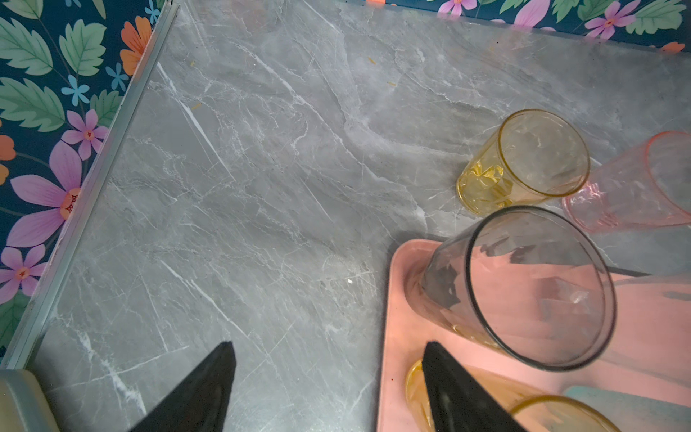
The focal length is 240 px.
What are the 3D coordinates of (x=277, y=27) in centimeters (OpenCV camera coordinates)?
(-8.3, -26.8, 36.4)

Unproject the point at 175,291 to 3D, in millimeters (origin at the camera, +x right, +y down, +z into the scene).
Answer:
(-167, 73, 258)

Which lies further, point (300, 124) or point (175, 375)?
point (300, 124)

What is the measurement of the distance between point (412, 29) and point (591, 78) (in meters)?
0.277

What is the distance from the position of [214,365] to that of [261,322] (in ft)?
0.613

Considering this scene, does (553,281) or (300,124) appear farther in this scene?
(300,124)

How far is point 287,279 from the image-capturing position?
0.267 metres

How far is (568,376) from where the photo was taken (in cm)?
25.0

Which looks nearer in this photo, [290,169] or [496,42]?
[290,169]

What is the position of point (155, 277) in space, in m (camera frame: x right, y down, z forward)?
(-0.190, 0.060, 0.261)

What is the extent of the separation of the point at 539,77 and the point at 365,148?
29.2cm

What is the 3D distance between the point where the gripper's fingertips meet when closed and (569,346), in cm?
13.9

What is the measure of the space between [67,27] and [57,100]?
85mm

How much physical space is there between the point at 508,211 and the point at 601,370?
259 millimetres

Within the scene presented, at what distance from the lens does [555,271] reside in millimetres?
156

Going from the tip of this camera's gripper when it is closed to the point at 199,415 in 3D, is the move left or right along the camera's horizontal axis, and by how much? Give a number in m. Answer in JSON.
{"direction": "left", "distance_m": 0.037}

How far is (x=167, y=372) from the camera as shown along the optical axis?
0.238 metres

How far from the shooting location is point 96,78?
1.108 feet

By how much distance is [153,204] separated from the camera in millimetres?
283

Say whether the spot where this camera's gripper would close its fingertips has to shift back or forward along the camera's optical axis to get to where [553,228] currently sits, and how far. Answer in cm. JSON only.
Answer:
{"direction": "forward", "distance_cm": 5.1}

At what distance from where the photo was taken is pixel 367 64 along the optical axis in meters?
0.353

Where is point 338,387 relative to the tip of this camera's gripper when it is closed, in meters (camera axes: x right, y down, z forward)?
(0.007, 0.106, 0.147)

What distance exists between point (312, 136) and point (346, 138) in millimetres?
44

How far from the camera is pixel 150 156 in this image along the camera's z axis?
0.299 metres

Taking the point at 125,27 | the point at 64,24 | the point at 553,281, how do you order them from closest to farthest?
the point at 553,281 → the point at 64,24 → the point at 125,27

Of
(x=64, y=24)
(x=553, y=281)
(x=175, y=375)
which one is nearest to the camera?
(x=553, y=281)

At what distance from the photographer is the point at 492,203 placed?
0.260 meters
